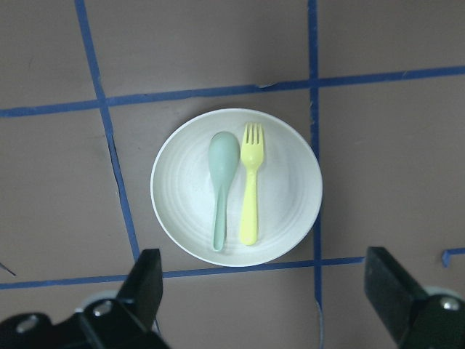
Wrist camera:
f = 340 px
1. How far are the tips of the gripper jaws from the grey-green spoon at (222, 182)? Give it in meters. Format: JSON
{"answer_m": 0.248}
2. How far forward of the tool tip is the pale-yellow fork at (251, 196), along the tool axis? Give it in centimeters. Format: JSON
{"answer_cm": 24.6}
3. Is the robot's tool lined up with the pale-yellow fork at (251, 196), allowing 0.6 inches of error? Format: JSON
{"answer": false}
